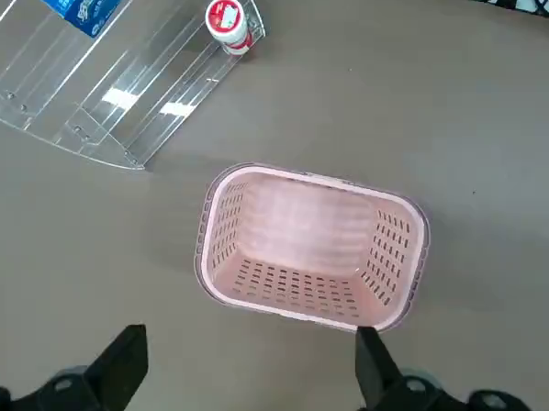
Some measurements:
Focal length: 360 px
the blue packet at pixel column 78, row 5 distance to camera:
0.373 metres
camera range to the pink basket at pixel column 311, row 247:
0.645 metres
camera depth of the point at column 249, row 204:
0.635 metres
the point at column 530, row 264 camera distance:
0.639 metres
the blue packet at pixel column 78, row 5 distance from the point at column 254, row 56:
0.296 metres
